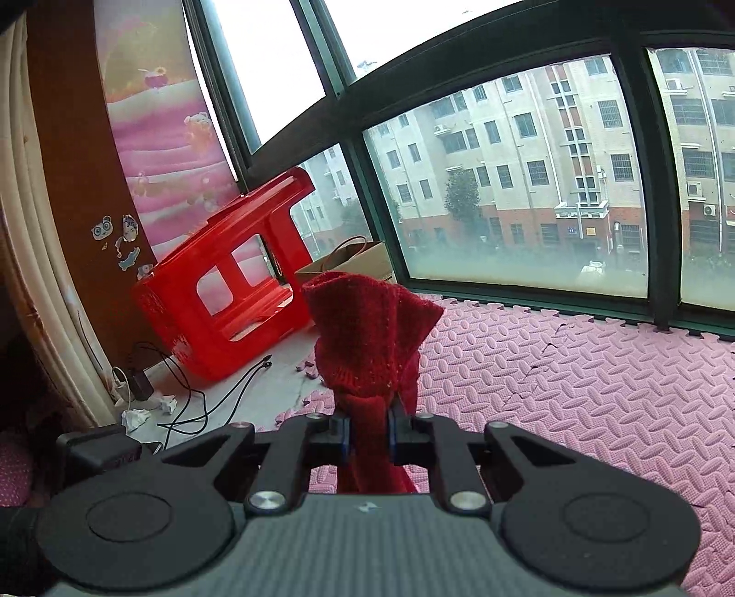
Determine whether the surface at (610,431) is positioned at a distance of less than 10 cm from the camera. True or false? -> False.
I need to know which of the surface at (416,527) and the surface at (207,199) is farther from the camera. -> surface at (207,199)
Which has the lower depth value, the surface at (590,454) or the surface at (248,73)? -> surface at (590,454)
What is the depth value of the surface at (332,86) in centimeters? Round it. -> 64
How far does the surface at (207,199) sit from the surface at (248,73) in centimeters? Round it. -> 49
dist the surface at (590,454) to the surface at (400,261) in centimeters? Round it. -> 63
In this image, is the surface at (400,261) over 200 cm away from the camera? True or false? -> False.
